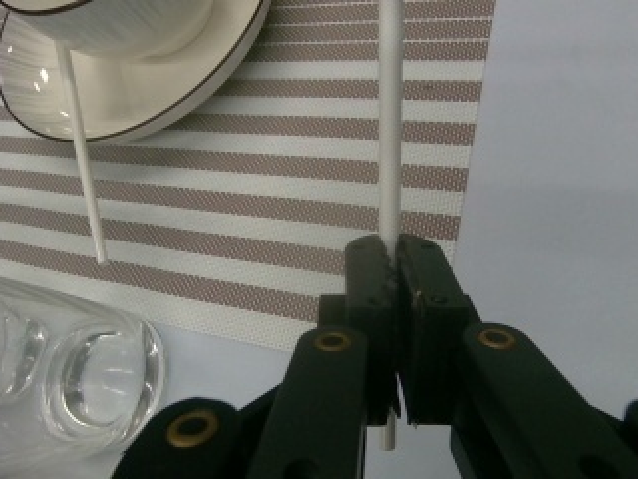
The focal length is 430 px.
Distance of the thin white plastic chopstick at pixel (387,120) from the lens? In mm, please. ~94mm.
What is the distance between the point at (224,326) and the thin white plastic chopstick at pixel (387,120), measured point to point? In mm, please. ~143mm.
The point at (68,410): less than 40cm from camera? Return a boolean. True
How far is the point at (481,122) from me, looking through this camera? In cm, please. ~19.2cm.
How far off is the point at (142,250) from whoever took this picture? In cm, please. ~23.6cm.
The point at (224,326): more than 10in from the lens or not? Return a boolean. False
